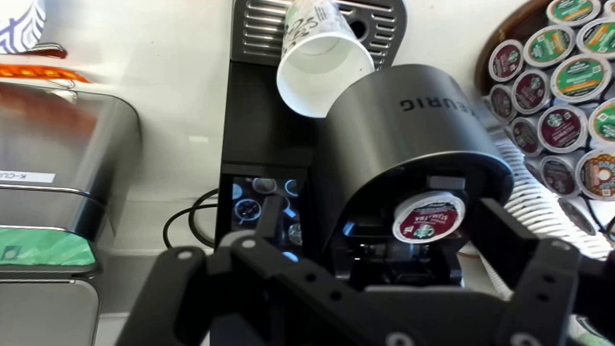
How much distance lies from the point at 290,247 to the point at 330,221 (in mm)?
42

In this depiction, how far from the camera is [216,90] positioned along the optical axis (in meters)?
0.493

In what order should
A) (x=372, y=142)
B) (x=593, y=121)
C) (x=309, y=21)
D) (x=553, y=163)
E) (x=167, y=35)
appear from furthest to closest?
(x=167, y=35) > (x=553, y=163) > (x=593, y=121) > (x=309, y=21) > (x=372, y=142)

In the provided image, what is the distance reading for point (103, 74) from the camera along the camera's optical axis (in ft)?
1.495

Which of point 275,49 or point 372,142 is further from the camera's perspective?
point 275,49

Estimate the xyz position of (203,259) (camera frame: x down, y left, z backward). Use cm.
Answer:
(2.6, 3.2, -10.7)

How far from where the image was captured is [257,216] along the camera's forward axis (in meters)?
0.287

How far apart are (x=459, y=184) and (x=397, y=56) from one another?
0.312 m

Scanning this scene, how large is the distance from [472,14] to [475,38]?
0.037 meters

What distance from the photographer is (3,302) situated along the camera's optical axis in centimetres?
40.4

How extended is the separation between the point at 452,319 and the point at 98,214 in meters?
0.412

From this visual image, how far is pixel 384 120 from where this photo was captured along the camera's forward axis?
22.8 cm

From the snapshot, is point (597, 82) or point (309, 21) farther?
point (597, 82)

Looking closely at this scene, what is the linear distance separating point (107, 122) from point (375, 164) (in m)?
0.396

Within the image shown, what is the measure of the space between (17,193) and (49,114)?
12.3 cm

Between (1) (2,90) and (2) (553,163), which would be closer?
(2) (553,163)

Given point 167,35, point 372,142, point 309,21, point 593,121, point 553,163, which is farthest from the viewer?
point 167,35

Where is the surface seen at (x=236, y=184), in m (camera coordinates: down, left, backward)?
(0.009, 0.063, -0.303)

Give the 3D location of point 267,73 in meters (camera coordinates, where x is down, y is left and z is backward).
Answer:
(-0.120, 0.050, -0.420)

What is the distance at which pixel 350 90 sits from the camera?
0.865 ft

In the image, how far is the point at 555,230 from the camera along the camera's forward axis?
504 millimetres

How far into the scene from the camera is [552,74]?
1.272 ft

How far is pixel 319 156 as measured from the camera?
0.298 m
